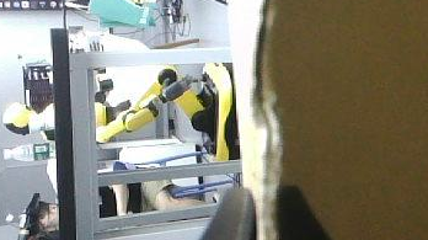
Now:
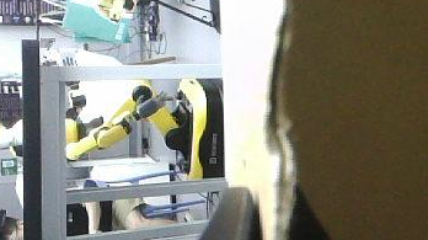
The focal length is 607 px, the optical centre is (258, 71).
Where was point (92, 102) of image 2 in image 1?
[119, 85]
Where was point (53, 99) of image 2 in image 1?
[82, 85]
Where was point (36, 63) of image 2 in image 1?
[65, 51]
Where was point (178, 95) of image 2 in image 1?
[203, 77]
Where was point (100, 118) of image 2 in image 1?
[127, 102]
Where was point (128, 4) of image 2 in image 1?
out of view
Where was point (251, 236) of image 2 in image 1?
on the gripper
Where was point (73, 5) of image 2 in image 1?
out of view
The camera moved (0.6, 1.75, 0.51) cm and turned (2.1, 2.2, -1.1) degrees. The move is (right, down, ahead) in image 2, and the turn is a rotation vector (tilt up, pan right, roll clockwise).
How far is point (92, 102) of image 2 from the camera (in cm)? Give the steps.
In image 1: (119, 85)
Lens distortion: small
With the camera's turn undone = (119, 85) rotated by (-2.1, -2.2, 1.1) degrees = (94, 105)
Shift in y = 105 - 102 = 3 px, too small to triangulate
Depth by eye ≈ 369.7 cm
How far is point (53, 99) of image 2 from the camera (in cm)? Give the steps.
In image 1: (82, 85)
Lens distortion: small
With the camera's turn undone = (82, 85) rotated by (-2.1, -2.2, 1.1) degrees = (56, 104)
Shift in y = 104 - 99 = 5 px, too small to triangulate
Depth by eye ≈ 196.7 cm
